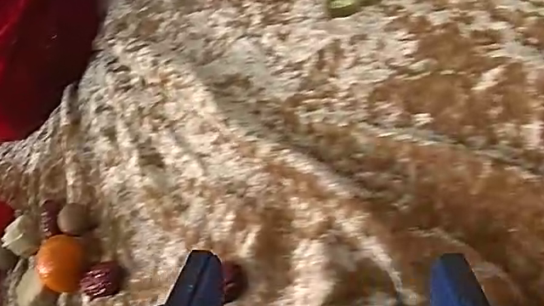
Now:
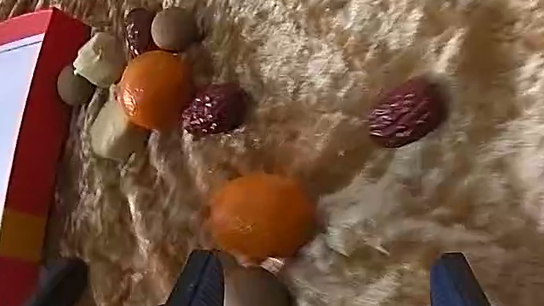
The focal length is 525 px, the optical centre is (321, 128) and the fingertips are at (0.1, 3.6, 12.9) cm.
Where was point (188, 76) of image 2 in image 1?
[84, 254]
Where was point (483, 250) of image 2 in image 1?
out of view
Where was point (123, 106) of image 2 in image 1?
[39, 273]
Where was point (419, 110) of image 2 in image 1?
[228, 280]
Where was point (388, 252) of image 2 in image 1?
out of view
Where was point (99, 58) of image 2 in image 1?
[21, 235]
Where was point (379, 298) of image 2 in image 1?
out of view
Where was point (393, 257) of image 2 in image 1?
out of view
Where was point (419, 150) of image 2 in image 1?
out of view
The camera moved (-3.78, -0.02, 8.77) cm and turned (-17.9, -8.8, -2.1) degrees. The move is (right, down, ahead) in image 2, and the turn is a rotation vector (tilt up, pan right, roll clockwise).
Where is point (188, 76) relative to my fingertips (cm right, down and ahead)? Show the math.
Same point in image 1: (84, 254)
Lens distortion: too large to triangulate
Depth ≈ 22.0 cm
Right of the camera ≈ -5.8 cm
Down from the camera ≈ -2.3 cm
From the fingertips = (right, down, depth) − fingertips = (-5.8, -2.3, 22.0) − (0.1, 3.6, 12.9) = (-5.9, -5.9, 9.1) cm
Would the fingertips close on that exact spot? no
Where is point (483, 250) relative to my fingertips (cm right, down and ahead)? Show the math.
Same point in image 1: out of view, so can't triangulate
Depth ≈ 13.7 cm
Right of the camera ≈ 4.4 cm
Down from the camera ≈ 3.4 cm
From the fingertips = (right, down, depth) − fingertips = (4.4, 3.4, 13.7) − (0.1, 3.6, 12.9) = (4.3, -0.2, 0.8) cm
Would the fingertips close on that exact spot? maybe
